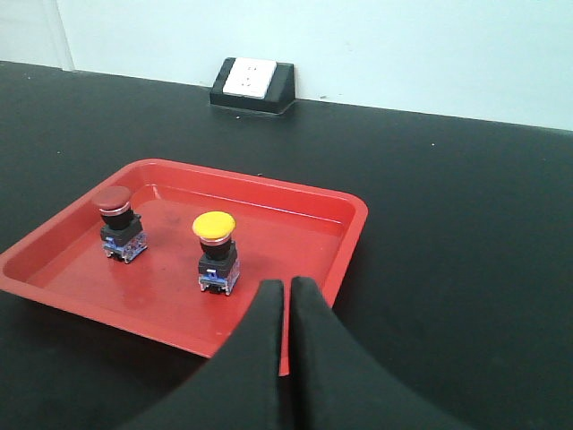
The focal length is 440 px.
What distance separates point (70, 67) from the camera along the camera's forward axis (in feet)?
3.50

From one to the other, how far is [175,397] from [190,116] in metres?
0.80

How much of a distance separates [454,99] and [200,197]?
1.618ft

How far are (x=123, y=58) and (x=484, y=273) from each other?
889 millimetres

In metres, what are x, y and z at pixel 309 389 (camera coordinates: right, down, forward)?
(0.004, 0.031, 0.073)

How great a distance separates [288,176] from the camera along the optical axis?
0.64 meters

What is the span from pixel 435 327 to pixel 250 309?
1.147ft

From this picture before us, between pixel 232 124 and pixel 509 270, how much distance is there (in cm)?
51.2

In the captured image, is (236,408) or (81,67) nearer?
(236,408)

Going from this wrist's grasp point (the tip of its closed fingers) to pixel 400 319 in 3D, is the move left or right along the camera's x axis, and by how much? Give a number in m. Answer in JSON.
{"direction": "right", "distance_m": 0.106}

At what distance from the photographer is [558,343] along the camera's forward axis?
0.39 m

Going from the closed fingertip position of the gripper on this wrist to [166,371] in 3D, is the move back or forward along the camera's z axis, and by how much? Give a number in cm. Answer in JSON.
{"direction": "forward", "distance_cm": 24.8}

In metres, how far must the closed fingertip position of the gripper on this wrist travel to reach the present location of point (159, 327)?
0.28

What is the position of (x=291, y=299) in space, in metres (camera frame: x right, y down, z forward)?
(0.001, 0.024, 0.105)

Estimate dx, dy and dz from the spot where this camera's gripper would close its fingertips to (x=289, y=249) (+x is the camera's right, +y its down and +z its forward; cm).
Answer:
(0.5, 2.4, 37.5)

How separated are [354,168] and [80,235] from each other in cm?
37.6

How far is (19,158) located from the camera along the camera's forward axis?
2.280 ft

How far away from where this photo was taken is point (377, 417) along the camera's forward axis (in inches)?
2.36

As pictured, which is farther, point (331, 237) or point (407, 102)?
point (407, 102)

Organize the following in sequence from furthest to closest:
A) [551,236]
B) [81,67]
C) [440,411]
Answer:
[81,67], [551,236], [440,411]

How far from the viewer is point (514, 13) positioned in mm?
686

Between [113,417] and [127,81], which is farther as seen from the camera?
[127,81]

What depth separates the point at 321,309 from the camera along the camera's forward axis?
0.10m

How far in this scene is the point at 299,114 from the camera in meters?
0.83

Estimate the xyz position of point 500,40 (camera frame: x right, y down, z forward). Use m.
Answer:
(0.345, -0.258, 0.714)

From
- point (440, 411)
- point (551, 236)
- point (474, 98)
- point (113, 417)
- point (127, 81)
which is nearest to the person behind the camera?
point (440, 411)

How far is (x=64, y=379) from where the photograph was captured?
36.5 centimetres
